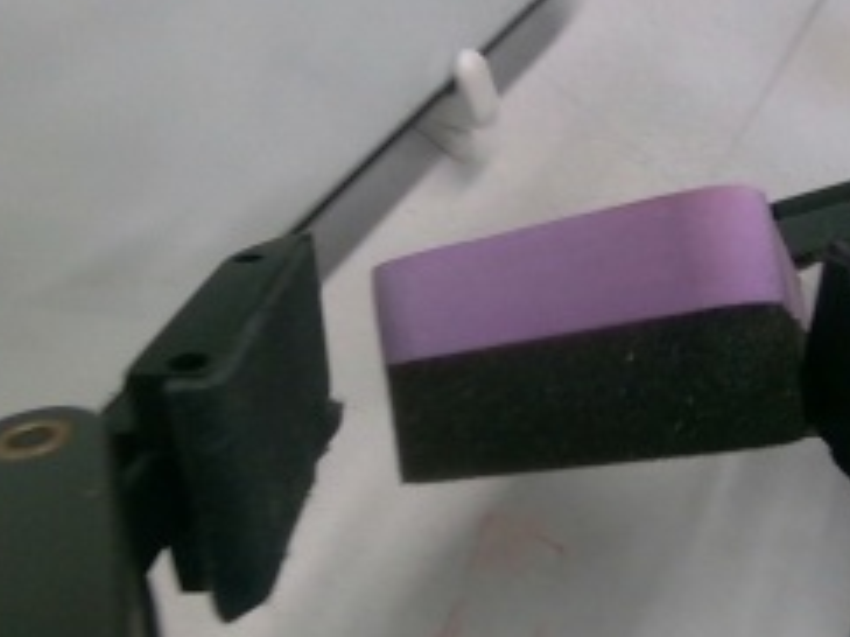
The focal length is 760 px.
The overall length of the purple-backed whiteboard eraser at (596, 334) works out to 0.056 metres.
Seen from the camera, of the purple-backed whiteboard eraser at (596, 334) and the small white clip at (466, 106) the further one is the small white clip.
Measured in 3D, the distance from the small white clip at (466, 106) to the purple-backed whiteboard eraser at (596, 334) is 0.149 metres.
